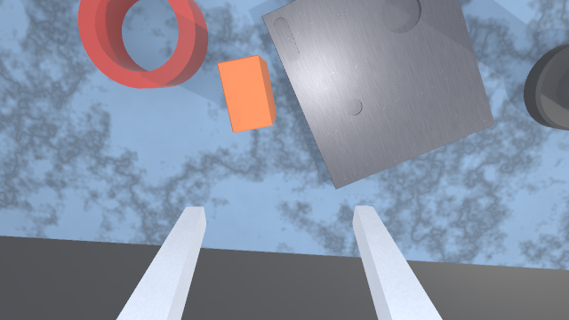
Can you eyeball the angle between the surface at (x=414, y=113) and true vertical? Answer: 90 deg
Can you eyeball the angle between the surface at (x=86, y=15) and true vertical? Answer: 90 deg
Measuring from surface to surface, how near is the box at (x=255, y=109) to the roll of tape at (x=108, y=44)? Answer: 3.6 centimeters
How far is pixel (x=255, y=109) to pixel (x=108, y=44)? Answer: 17.3 centimeters
